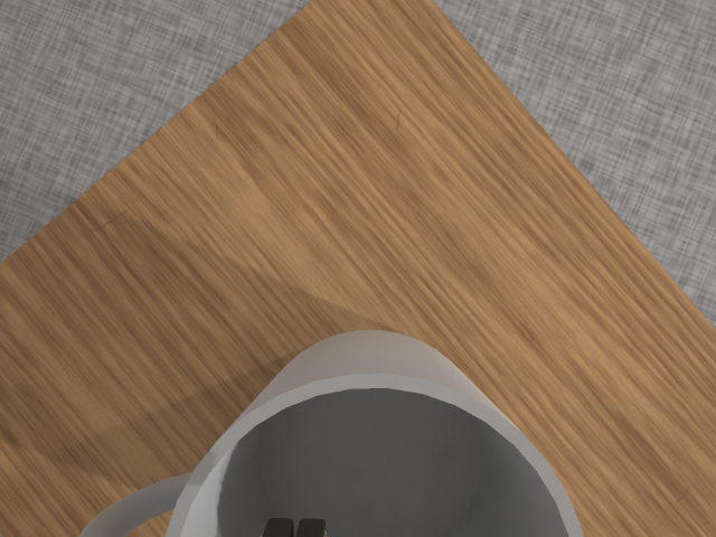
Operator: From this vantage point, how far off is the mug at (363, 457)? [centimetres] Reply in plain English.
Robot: By my estimate, the mug at (363, 457) is 19.8 cm from the camera.
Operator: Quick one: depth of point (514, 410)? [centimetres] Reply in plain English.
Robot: From the lens, point (514, 410) is about 20.2 cm away.
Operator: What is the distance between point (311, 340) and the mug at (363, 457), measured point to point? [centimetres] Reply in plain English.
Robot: Straight-line distance, point (311, 340) to the mug at (363, 457): 4.7 cm.
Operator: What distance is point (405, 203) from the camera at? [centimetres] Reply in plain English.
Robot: In camera coordinates, point (405, 203) has a depth of 20.3 cm.
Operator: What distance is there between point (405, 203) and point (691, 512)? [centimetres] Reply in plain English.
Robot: From point (405, 203) to point (691, 512) it is 15.7 cm.
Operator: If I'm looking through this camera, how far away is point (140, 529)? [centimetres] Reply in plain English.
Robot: Relative to the camera, point (140, 529) sits at a depth of 20.3 cm.
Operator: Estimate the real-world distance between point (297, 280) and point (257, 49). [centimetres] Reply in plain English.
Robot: Measured point to point, point (297, 280) and point (257, 49) are 8.9 cm apart.
